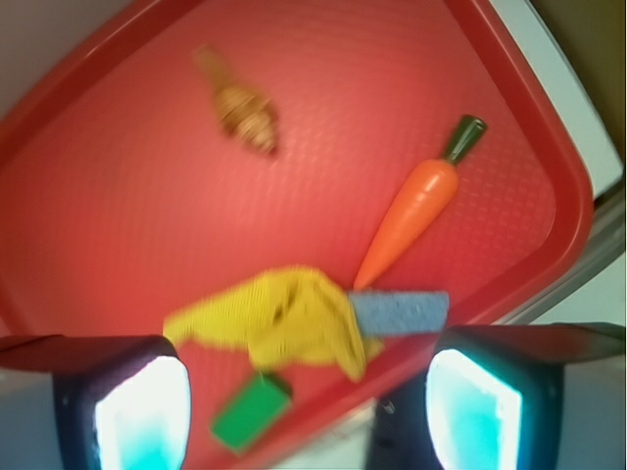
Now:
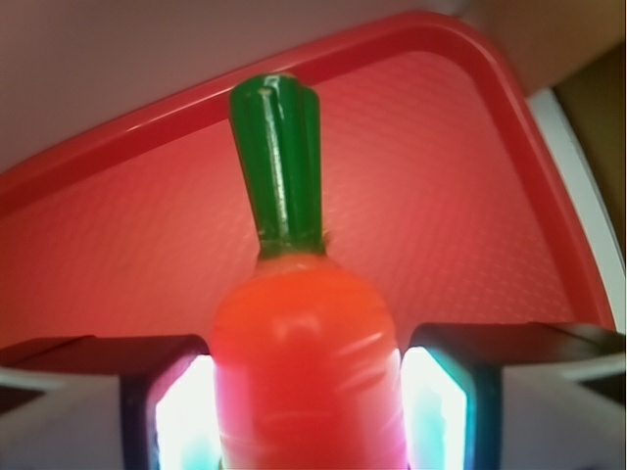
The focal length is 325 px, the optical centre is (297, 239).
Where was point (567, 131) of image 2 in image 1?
out of view
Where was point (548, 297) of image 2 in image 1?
[494, 139]
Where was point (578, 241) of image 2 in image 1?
[516, 77]
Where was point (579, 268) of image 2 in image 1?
[521, 105]
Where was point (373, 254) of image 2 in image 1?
[314, 120]
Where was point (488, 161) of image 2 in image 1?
[416, 15]
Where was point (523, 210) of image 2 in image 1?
[458, 57]
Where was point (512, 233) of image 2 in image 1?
[449, 81]
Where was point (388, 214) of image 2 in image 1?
[323, 82]
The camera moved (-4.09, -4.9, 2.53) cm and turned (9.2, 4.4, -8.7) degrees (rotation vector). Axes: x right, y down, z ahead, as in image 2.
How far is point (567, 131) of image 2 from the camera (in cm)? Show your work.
In image 1: out of view, so can't triangulate
Depth by eye ≈ 20.7 cm
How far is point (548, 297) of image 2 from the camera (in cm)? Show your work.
In image 1: (494, 139)
Lens distortion: too large to triangulate
Depth by eye ≈ 19.5 cm
